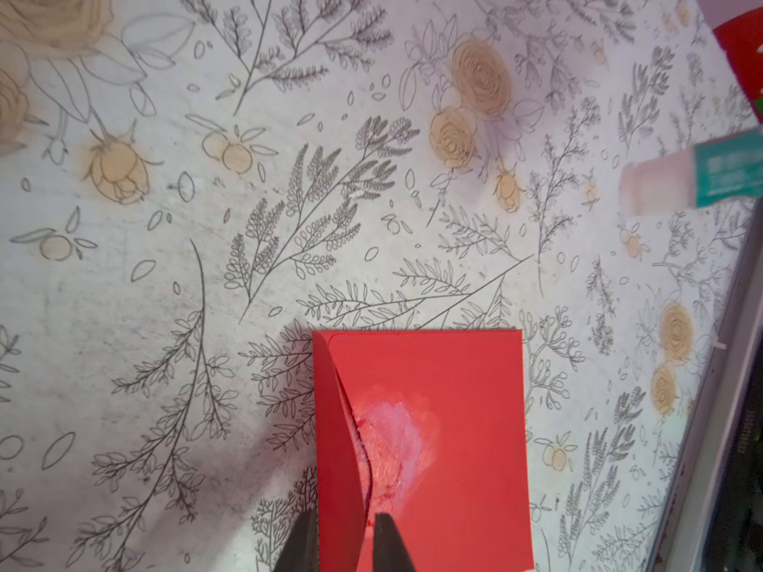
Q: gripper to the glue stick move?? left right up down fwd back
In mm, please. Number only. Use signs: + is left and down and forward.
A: [-118, -82, 51]
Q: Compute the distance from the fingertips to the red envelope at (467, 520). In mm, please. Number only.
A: 63
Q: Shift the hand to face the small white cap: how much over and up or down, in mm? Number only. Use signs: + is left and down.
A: [-102, -75]
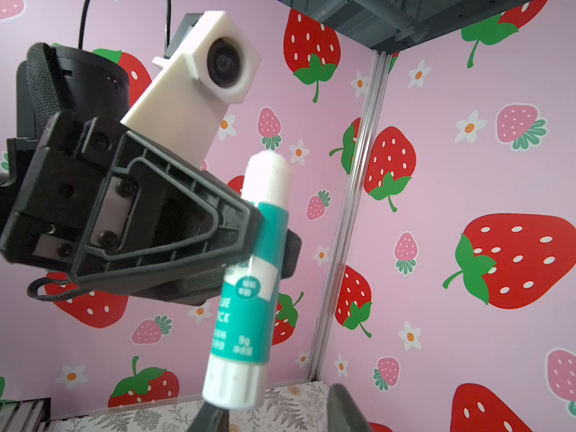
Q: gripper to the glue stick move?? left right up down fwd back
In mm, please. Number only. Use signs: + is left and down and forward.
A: [10, -29, 14]
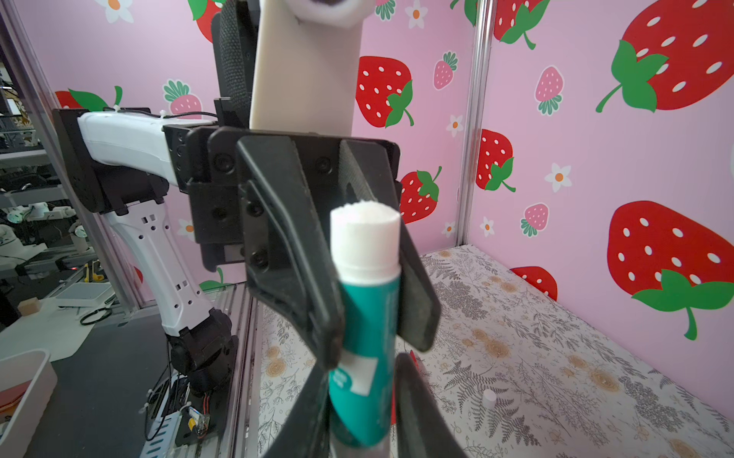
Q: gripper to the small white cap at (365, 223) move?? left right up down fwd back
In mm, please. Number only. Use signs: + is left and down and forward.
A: [0, -60, -5]
